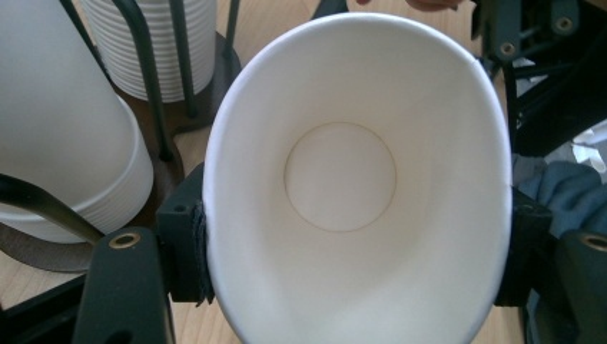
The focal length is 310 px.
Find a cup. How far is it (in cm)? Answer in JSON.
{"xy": [358, 178], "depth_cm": 14.2}
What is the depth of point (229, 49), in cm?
25.0
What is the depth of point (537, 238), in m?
0.070
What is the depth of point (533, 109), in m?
0.371
